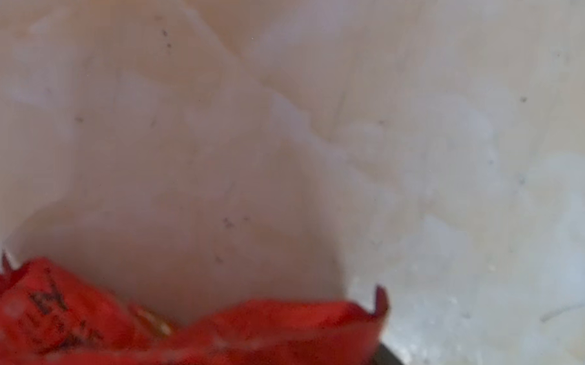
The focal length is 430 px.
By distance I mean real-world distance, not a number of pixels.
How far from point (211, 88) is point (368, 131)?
0.117 ft

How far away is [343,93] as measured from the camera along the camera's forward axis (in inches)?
3.89

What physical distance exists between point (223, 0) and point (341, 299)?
7.0 cm

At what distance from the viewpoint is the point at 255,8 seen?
89 millimetres

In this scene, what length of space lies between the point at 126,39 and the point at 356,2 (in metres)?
0.049

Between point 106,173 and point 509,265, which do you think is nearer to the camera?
point 106,173

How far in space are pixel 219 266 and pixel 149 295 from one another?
0.018 meters

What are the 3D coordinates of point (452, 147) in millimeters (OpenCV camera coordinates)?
(34, -8, 108)

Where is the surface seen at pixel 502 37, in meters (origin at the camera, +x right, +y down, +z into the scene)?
(0.043, -0.030, 0.103)

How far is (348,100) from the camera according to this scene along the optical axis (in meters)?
0.100

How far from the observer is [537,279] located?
122 mm

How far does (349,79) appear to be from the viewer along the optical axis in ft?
0.322

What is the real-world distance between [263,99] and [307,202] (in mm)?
25

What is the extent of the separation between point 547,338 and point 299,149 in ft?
0.244

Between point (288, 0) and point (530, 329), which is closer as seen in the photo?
point (288, 0)

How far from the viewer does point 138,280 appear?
102 mm

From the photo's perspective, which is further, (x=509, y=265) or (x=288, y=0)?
(x=509, y=265)

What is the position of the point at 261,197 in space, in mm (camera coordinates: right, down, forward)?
(-8, 3, 102)

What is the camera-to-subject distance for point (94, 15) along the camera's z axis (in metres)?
0.082

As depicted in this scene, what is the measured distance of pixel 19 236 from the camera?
9.2cm

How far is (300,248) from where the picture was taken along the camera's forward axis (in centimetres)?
10.8
